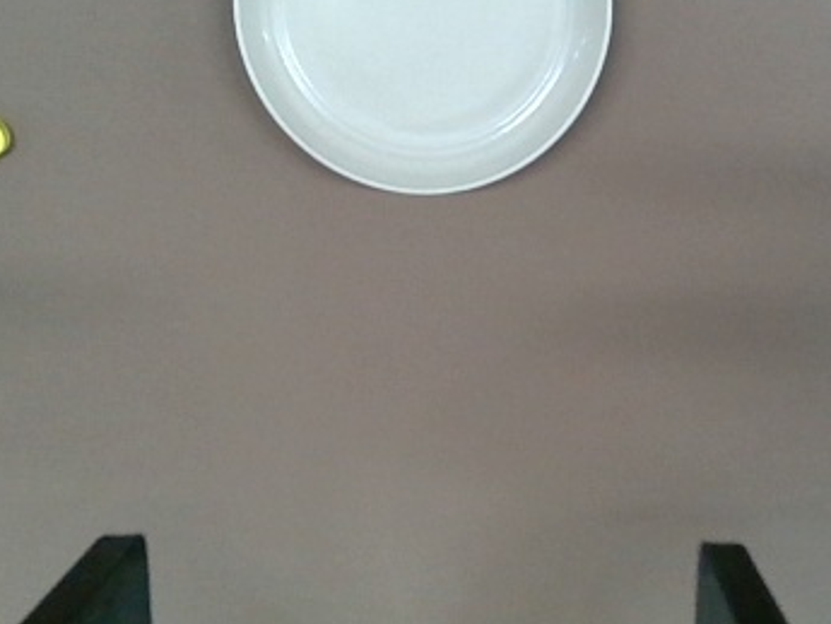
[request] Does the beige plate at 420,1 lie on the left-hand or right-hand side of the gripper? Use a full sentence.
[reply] Relative to the gripper, the beige plate at 420,1 is on the left.
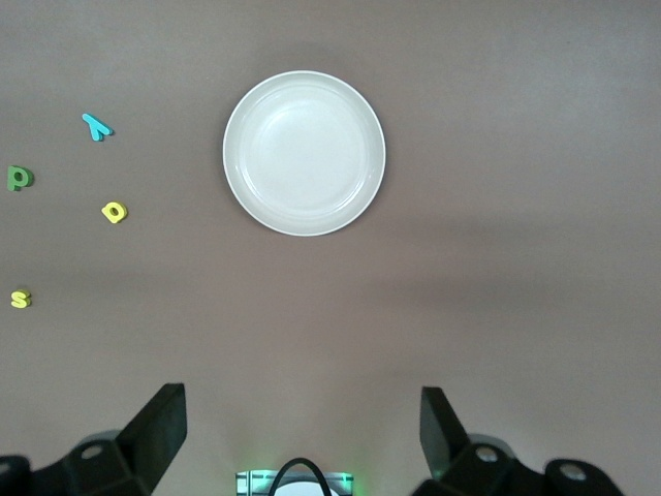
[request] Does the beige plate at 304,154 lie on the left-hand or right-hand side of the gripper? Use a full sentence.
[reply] Relative to the gripper, the beige plate at 304,154 is on the left.
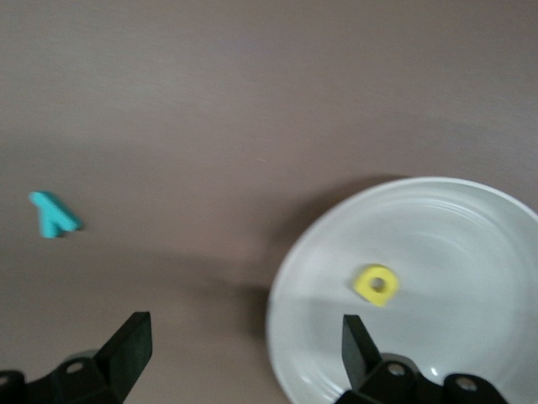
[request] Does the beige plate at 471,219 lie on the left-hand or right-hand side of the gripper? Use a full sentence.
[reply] Relative to the gripper, the beige plate at 471,219 is on the right.
